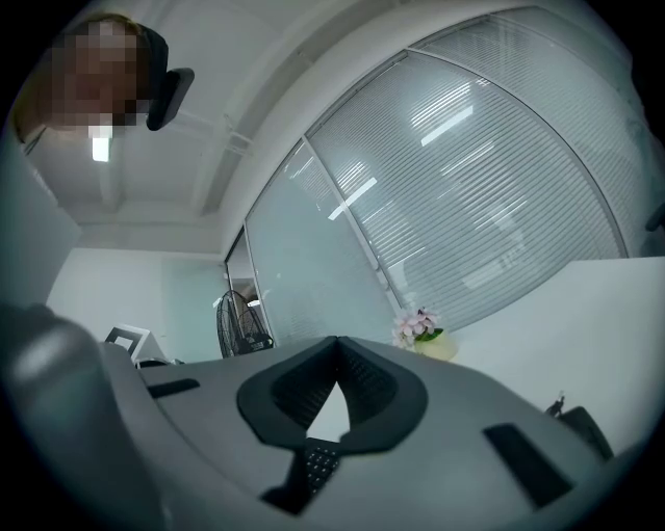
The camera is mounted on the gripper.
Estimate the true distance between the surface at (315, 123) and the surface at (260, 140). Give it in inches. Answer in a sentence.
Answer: The surface at (315, 123) and the surface at (260, 140) are 32.7 in apart.
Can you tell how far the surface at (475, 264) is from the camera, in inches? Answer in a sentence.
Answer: Relative to the camera, the surface at (475, 264) sits at a depth of 16.1 in.
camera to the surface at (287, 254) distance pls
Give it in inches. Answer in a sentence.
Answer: The surface at (287, 254) has a depth from the camera of 39.3 in.
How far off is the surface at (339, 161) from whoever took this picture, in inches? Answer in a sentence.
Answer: The distance from the camera to the surface at (339, 161) is 29.1 in.
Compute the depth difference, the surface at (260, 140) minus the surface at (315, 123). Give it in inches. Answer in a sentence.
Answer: Measured from the camera, the surface at (260, 140) sits behind the surface at (315, 123) by 17.4 in.
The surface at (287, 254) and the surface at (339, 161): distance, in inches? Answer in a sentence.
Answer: Taking depth into account, the surface at (287, 254) and the surface at (339, 161) are 25.0 in apart.
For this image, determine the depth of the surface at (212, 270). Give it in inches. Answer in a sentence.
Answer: The range from the camera to the surface at (212, 270) is 69.0 in.
